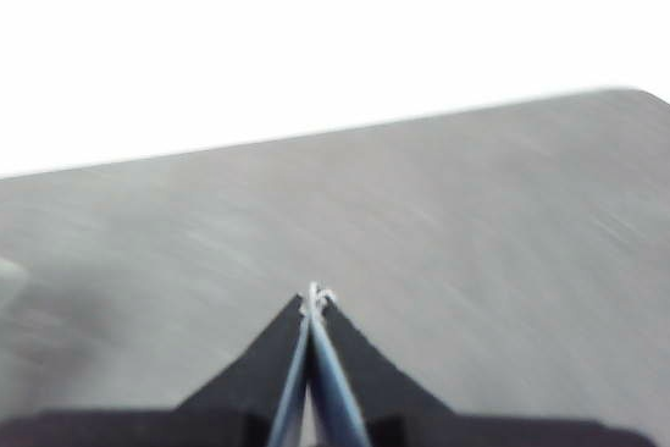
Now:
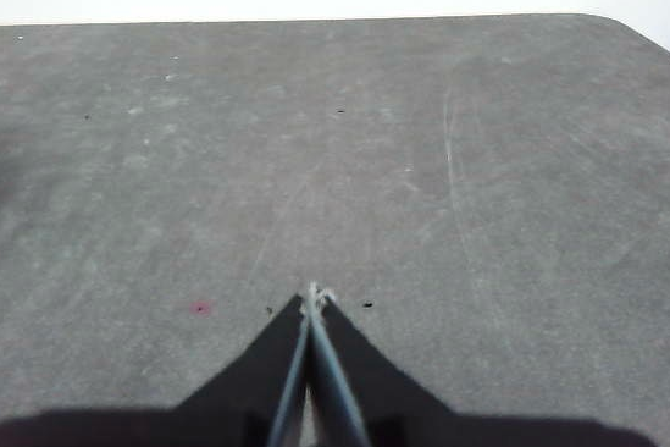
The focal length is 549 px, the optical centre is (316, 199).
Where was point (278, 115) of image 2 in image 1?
[332, 231]
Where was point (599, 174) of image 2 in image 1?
[637, 268]
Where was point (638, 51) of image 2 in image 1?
[665, 124]
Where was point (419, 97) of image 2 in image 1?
[458, 198]
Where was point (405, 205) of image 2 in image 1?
[458, 318]
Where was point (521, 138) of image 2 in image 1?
[559, 235]
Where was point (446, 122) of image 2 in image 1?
[486, 224]
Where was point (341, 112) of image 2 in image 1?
[388, 222]
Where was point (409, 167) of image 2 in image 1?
[457, 277]
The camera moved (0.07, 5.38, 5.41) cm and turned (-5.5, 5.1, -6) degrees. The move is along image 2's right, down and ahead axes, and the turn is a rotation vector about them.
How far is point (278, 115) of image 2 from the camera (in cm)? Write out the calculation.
Same point in image 1: (332, 231)
Lens distortion: small
With the camera's turn undone = (332, 231) rotated by (5.5, -5.1, 6) degrees = (282, 177)
Disparity in y = 177 − 115 = 62 px
Pixels from centre = 177 − 199 = -22 px
Depth = (focal length × move down − pixels from centre × move ahead) / disparity = (549 × 5.38 − (-22) × 5.41) / 62 = (2953.62 − (-119.02)) / 62 = 3072.64 / 62 = 49.6 cm
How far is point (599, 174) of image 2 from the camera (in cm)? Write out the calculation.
Same point in image 1: (637, 268)
Lens distortion: small
With the camera's turn undone = (637, 268) rotated by (5.5, -5.1, 6) degrees = (566, 242)
Disparity in y = 242 − 174 = 68 px
Pixels from centre = 242 − 199 = 43 px
Depth = (focal length × move down − pixels from centre × move ahead) / disparity = (549 × 5.38 − 43 × 5.41) / 68 = (2953.62 − 232.63) / 68 = 2720.99 / 68 = 40.0 cm
